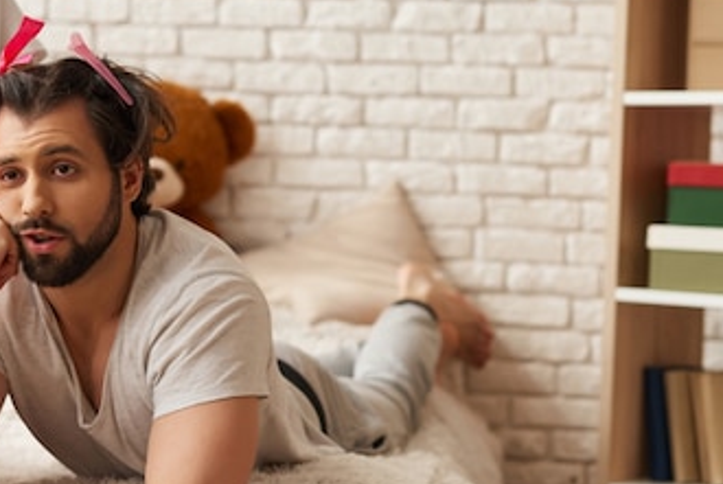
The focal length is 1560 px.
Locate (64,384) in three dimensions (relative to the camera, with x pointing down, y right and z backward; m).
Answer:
(0.18, -0.36, -1.90)

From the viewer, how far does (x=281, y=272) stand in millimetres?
3428

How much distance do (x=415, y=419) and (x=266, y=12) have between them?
124cm

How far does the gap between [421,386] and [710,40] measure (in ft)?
2.86

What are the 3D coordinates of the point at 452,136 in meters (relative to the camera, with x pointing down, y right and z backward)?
(-0.24, 0.21, -3.55)

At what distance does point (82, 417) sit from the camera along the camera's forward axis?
1.92 metres

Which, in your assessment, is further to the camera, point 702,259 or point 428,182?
point 428,182

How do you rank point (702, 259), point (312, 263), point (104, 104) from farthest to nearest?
1. point (312, 263)
2. point (702, 259)
3. point (104, 104)

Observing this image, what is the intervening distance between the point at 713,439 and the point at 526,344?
65 centimetres

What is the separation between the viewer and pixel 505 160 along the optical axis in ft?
11.6

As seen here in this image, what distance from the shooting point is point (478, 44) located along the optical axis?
139 inches

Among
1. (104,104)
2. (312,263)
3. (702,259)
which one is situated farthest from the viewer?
(312,263)

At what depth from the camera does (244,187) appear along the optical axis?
11.9 ft

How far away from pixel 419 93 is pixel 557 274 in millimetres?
512

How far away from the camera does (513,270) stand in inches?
140

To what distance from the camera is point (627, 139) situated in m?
3.02

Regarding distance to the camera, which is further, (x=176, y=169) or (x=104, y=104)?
(x=176, y=169)

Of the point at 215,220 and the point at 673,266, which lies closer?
the point at 673,266

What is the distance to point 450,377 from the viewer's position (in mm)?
3348

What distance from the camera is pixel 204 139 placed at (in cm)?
338

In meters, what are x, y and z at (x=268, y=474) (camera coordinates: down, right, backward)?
(0.30, -0.12, -2.06)

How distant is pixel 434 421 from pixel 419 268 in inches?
22.1

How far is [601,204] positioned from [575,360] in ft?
1.16
